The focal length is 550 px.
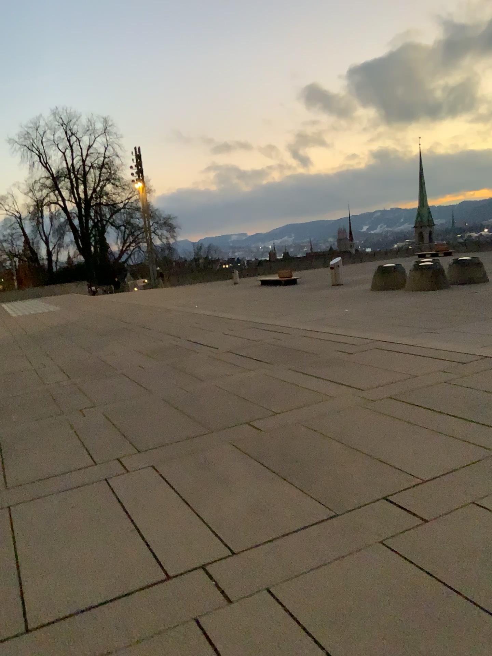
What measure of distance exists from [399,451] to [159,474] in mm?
1939

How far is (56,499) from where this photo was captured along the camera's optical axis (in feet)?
13.5

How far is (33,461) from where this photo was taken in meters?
4.95

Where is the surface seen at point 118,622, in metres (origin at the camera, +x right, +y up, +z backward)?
(-0.62, -1.48, -2.68)

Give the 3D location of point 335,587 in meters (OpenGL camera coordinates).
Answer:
(0.46, -1.34, -2.75)

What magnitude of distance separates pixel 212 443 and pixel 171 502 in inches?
43.6

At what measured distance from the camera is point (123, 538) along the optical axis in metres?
3.48

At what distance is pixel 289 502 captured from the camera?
3.71 meters

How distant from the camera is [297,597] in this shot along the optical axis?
8.87 ft

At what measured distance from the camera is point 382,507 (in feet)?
11.5

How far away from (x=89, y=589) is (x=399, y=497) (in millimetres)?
1989

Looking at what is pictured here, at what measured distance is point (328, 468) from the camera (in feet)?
13.7

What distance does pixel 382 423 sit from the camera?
497 cm

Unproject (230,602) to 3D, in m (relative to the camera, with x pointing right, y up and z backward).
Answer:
(-0.07, -1.41, -2.73)

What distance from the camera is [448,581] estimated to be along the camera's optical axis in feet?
8.82
